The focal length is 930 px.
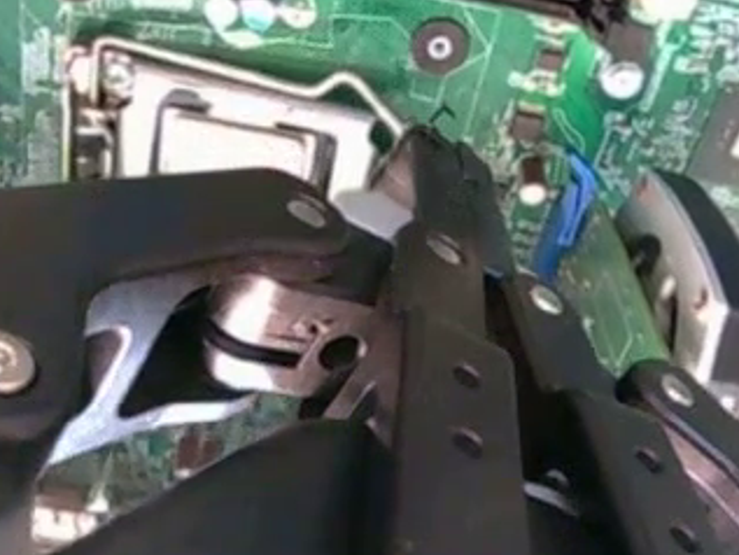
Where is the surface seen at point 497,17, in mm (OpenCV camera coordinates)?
(26, -54, 188)

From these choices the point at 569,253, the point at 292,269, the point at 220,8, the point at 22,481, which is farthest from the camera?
the point at 569,253

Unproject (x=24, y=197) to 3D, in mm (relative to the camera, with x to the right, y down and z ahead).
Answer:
(-34, -8, 90)

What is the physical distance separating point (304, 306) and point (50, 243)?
3.3 centimetres

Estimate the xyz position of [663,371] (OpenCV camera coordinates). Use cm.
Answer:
(3.8, 1.2, 12.1)

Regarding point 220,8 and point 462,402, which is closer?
point 462,402

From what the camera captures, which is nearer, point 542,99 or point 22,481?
point 22,481

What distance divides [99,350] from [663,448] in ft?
0.20

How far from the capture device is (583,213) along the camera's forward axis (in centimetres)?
19.9

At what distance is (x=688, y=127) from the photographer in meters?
0.20

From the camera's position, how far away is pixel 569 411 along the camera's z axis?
3.96 inches

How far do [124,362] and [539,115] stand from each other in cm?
12.8

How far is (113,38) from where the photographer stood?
19.0cm

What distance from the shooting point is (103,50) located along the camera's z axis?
0.626 ft

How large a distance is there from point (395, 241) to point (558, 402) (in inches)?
1.20

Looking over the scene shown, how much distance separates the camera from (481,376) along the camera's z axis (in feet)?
0.31

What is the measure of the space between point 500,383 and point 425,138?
69 millimetres

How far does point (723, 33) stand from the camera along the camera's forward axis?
189 millimetres

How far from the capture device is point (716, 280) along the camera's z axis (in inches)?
5.98

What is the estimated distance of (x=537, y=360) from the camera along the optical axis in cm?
11.1

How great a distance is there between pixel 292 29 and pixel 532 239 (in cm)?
7.5

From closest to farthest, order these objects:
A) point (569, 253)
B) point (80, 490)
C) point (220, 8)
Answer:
point (220, 8), point (569, 253), point (80, 490)

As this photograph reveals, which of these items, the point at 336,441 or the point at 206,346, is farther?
the point at 206,346
